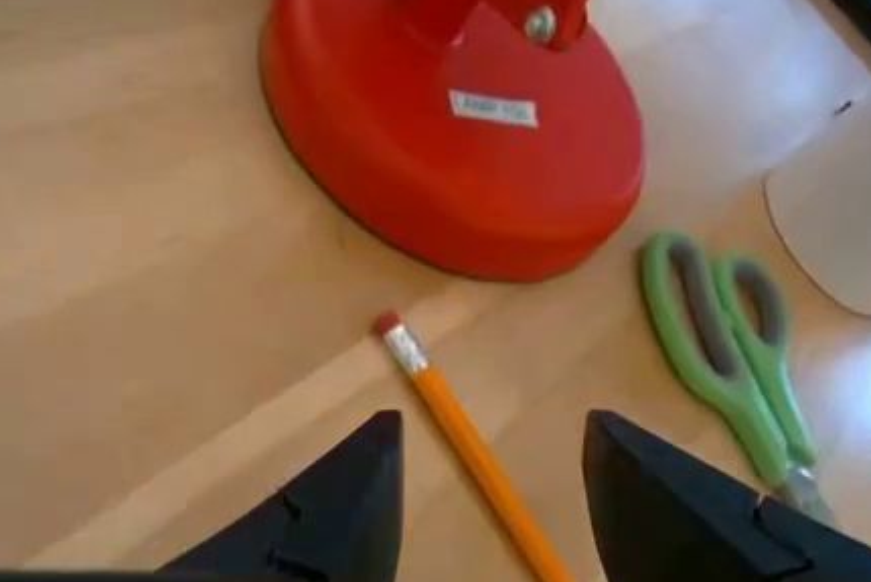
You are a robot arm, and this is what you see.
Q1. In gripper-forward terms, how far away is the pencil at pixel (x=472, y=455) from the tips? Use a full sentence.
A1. The pencil at pixel (x=472, y=455) lies ahead of the gripper tips, along the gripper axis, by 6.3 cm.

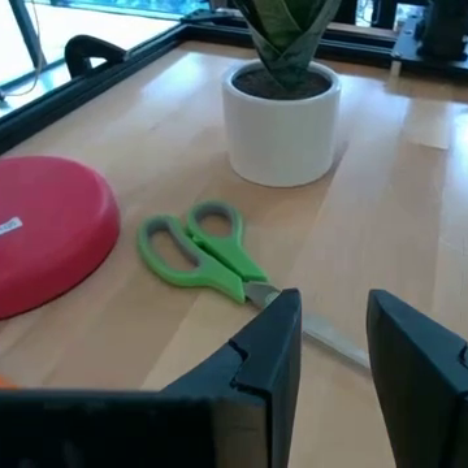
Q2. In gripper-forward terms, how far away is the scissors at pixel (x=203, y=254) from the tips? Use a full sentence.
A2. The scissors at pixel (x=203, y=254) lies ahead of the gripper tips, along the gripper axis, by 16.3 cm.

